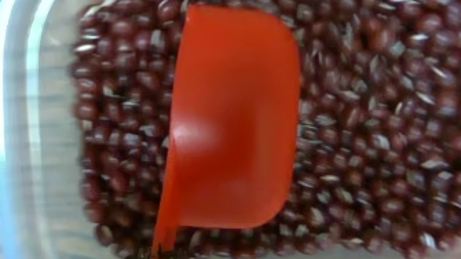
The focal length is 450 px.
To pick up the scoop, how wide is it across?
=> 1.2 inches
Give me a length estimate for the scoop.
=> 2.2 inches
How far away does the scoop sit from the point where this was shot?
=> 4.0 inches
